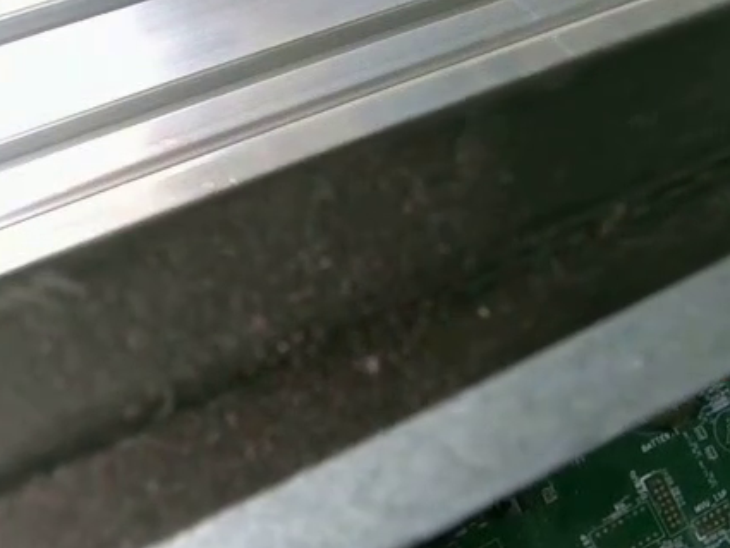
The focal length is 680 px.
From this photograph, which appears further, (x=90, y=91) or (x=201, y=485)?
(x=90, y=91)

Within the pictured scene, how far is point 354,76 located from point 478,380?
0.673 feet

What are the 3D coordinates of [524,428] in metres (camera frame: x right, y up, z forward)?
(0.008, -0.007, 0.033)

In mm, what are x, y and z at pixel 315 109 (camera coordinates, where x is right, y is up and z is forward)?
(-16, 53, 220)

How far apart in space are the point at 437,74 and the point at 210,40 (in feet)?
0.249

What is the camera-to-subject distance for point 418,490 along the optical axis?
31 millimetres

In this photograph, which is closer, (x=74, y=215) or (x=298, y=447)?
(x=298, y=447)

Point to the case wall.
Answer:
(296, 346)

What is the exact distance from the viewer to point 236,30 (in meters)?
0.221

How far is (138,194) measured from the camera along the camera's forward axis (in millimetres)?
203

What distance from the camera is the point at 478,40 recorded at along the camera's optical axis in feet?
0.778

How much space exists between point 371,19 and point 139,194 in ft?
0.323

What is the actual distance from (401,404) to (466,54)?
22.1 centimetres

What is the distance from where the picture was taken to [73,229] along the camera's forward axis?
0.197m

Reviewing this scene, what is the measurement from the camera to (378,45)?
230 mm

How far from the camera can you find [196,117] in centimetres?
21.2

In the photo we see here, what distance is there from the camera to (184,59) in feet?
0.708
